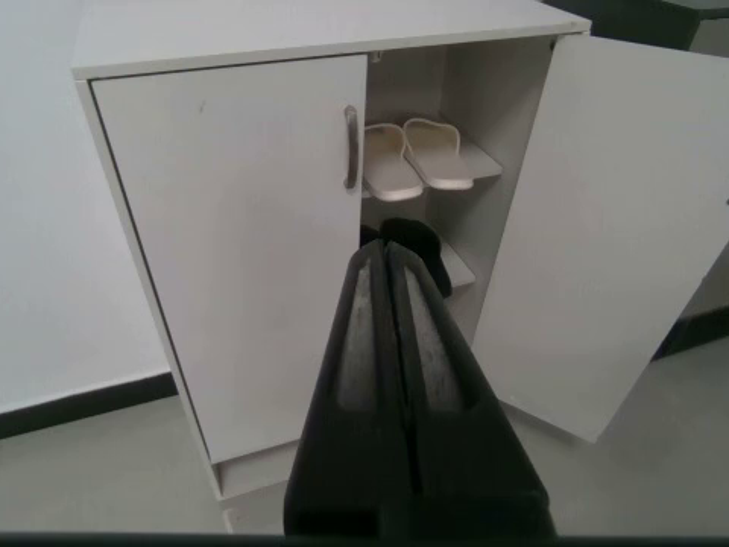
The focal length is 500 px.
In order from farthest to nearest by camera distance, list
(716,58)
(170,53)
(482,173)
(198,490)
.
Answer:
(198,490)
(482,173)
(716,58)
(170,53)

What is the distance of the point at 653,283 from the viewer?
0.635 meters

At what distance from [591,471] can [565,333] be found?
408mm

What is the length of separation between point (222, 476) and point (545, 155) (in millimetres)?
742

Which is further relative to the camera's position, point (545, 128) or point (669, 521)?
point (669, 521)

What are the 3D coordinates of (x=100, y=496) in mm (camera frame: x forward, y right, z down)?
(864, -472, 398)

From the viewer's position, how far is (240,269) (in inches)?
21.65

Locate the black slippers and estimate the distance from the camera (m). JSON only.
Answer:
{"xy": [415, 236], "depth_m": 0.861}

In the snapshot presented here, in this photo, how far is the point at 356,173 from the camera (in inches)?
20.79

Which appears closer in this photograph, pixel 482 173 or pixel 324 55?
pixel 324 55

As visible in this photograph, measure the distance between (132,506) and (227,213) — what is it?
25.62 inches

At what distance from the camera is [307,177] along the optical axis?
1.678ft

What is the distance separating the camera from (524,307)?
75.3 cm

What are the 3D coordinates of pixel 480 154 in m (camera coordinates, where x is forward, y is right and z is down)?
(0.735, 0.168, -0.173)

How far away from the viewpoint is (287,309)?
619mm

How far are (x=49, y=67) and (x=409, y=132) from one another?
46.8cm

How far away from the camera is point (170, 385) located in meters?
1.003

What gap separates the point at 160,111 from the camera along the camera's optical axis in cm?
41.3
